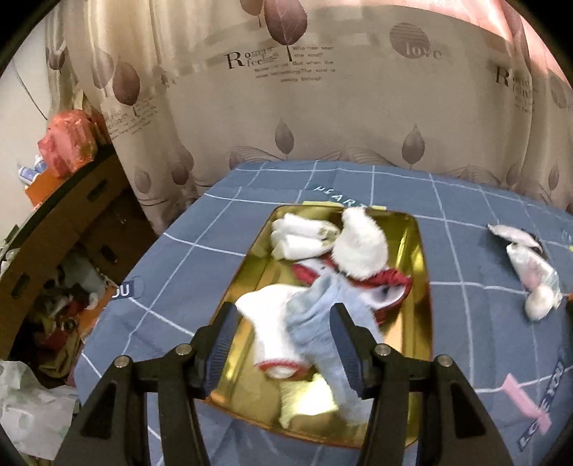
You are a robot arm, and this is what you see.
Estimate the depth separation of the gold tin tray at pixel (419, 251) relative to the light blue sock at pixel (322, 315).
Depth difference is 0.061 meters.
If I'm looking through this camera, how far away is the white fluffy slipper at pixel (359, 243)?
Roughly 0.174 meters from the viewpoint.
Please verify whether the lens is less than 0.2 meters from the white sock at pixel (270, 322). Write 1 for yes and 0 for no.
1
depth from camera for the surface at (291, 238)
It's about 0.217 meters away.
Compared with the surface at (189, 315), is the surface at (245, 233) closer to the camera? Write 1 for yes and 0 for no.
0
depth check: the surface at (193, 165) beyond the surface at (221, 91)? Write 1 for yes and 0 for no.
1
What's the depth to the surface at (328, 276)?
Depth: 0.143 meters.
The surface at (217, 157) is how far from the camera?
0.524 meters or so.
